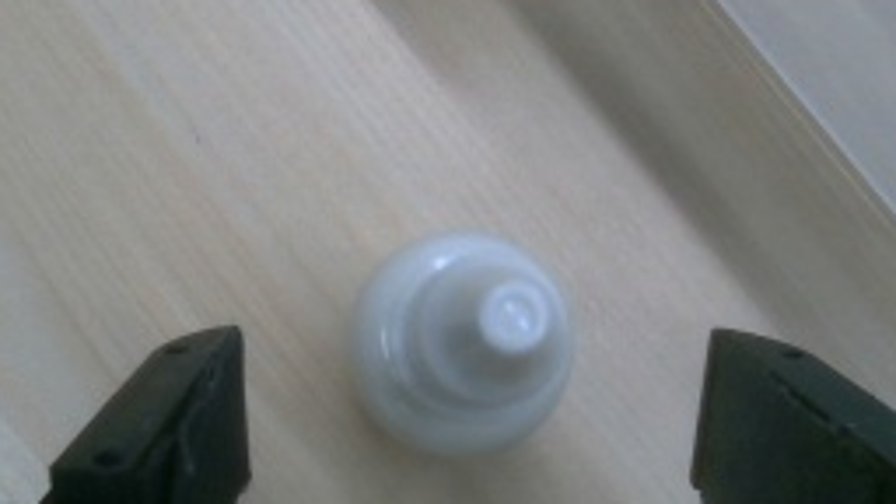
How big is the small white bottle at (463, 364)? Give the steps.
Actual size ≈ 4.3 cm
Opposite edges: (463, 236), (463, 453)
Apparent size = 453 - 236 = 217 px
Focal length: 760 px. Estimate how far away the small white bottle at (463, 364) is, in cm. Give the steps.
Depth = focal length * actual size / apparent size = 760 * 4.3 / 217 = 15.1 cm
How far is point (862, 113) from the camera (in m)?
0.160
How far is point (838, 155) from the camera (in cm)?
15.9
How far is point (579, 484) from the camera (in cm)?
15.2
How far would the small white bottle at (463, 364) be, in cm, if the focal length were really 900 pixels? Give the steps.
Depth = focal length * actual size / apparent size = 900 * 4.3 / 217 = 17.8 cm
